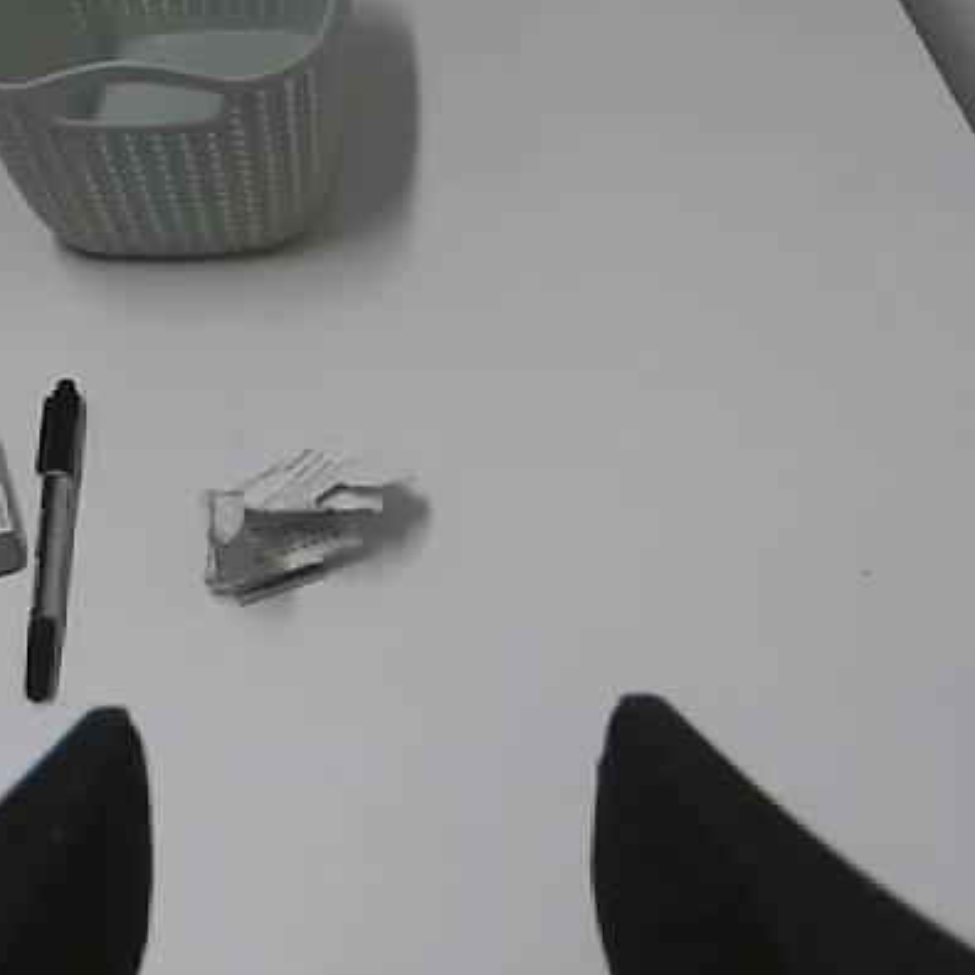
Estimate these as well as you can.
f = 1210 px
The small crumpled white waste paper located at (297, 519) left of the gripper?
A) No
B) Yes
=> B
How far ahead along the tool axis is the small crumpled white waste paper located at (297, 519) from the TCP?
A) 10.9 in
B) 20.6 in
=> A
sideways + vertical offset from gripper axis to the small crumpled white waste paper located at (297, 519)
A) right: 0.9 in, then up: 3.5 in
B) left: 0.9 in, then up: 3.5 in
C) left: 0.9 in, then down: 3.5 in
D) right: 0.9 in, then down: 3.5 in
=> C
